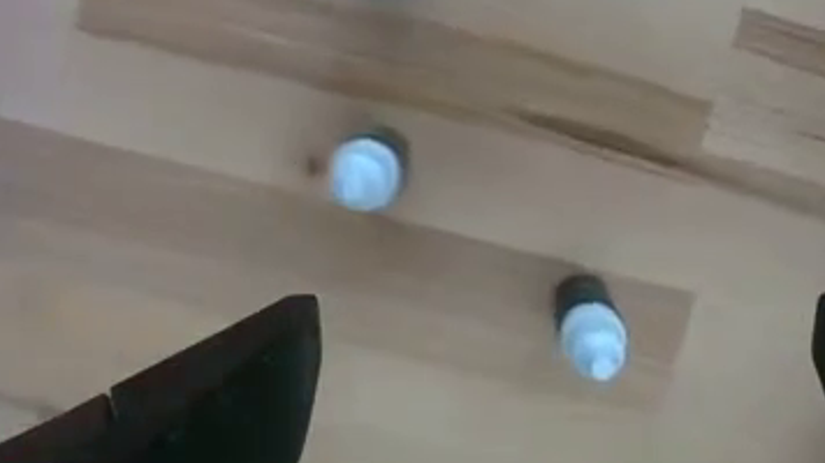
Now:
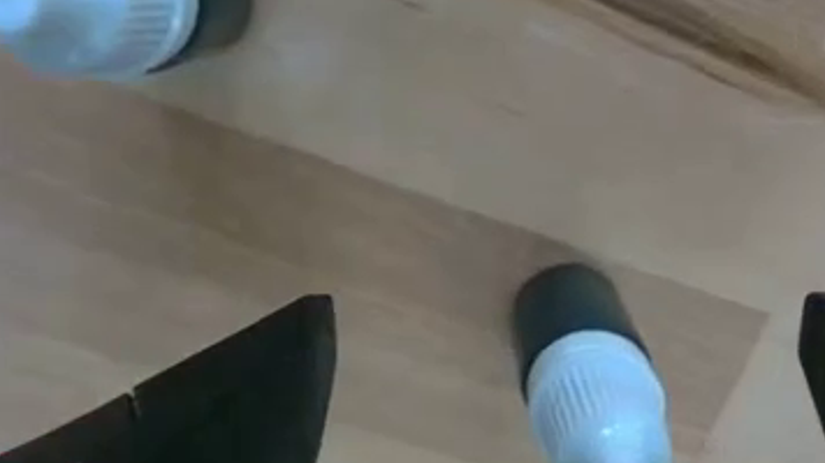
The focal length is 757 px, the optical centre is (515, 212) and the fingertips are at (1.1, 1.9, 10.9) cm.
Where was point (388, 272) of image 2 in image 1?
[483, 285]
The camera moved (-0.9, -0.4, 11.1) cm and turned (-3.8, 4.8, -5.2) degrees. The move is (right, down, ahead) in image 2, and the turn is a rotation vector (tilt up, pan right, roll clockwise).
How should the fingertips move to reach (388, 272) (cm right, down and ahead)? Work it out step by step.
Same point in image 1: (483, 285)
Lens distortion: small
With the camera's turn undone = (483, 285) rotated by (3.8, -4.8, 5.2) degrees = (415, 229)
Disparity in y = 229 − 272 = -43 px
Pixels from centre = 229 − 212 = 17 px
Depth = (focal length × move down − pixels from centre × move ahead) ÷ disparity = (757 × (-0.4) − 17 × 11.1) ÷ (-43) = (-302.8 − 188.7) ÷ (-43) = -491.5 ÷ (-43) = 11.4 cm
Right of the camera = (x − centre x) × depth ÷ focal length = (388 − 515) × 11.4 ÷ 757 = -1.9 cm
Down from the camera = (y − centre y) × depth ÷ focal length = (272 − 212) × 11.4 ÷ 757 = 0.9 cm
Offset = (right, down, depth) − fingertips = (-1.9, 0.9, 11.4) − (1.1, 1.9, 10.9) = (-3.0, -1.0, 0.5) cm
Between the fingers? maybe
